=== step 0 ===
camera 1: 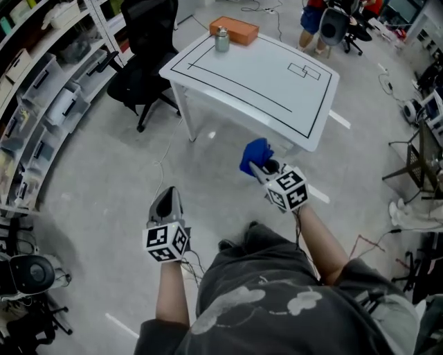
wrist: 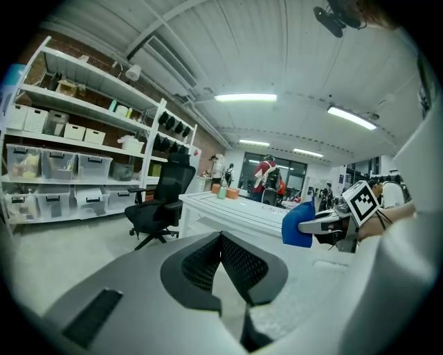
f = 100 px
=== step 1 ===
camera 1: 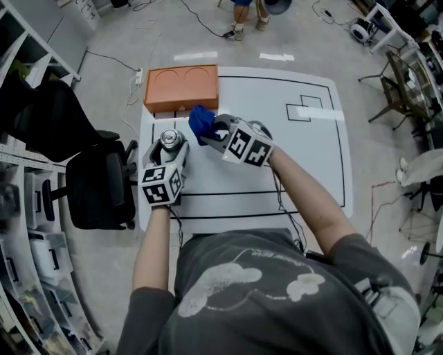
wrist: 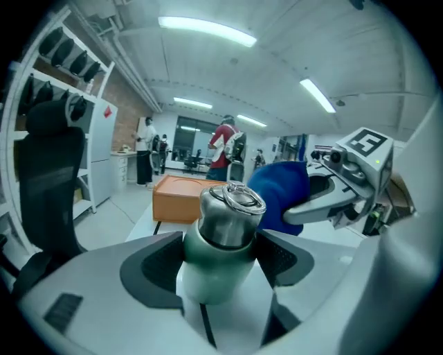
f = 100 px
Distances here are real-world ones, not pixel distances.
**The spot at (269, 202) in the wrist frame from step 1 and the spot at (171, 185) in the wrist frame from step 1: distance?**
Close to 0.24 meters.

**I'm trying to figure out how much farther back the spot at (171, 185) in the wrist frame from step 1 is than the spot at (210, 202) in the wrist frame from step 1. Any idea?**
That's about 0.20 meters.

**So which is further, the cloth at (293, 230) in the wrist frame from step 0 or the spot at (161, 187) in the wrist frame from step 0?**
That's the spot at (161, 187) in the wrist frame from step 0.

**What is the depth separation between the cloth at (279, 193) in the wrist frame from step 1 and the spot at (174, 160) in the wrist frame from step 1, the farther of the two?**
4.44 meters more distance.

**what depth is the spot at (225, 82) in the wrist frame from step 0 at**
That's 1.77 meters.

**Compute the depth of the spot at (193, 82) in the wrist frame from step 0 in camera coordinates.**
It's about 1.66 meters away.

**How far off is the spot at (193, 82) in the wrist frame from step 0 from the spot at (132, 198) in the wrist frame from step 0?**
About 2.45 meters, straight-line.

